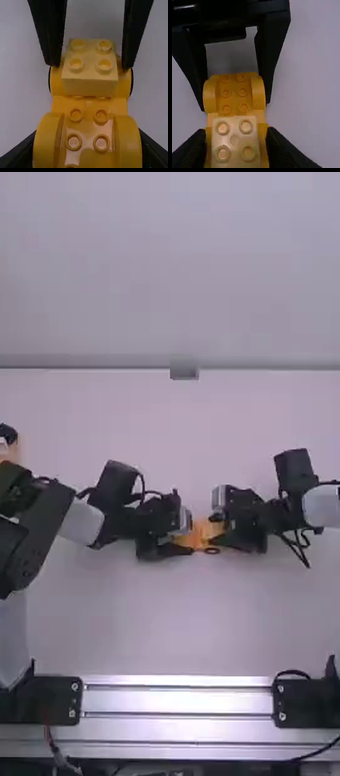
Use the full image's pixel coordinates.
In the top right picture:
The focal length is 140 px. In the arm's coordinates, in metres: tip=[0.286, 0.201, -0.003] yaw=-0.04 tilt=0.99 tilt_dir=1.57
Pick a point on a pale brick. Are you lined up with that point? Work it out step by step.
Pale brick: at (234, 140)
Where the gripper would land if it went straight down: (236, 136)
Offset right in the image ≈ -0.002 m
Offset up in the image ≈ -0.003 m
Image right, in the arm's axes = (cos(yaw), sin(yaw)) = (cos(-0.04), sin(-0.04)) = (0.999, -0.040)
Image up, in the arm's axes = (-sin(yaw), cos(yaw)) = (0.040, 0.999)
Move = offset right × image right + offset up × image up = -0.002 × (0.999, -0.040) + (-0.003) × (0.040, 0.999) = (-0.002, -0.003) m
Target = tip + move = (0.286, 0.201) + (-0.002, -0.003) = (0.284, 0.198) m
Distance to move = √((-0.002)² + (-0.003)²) = 0.004 m
Lined up (within 0.02 m)? 0.004 < 0.02, so yes
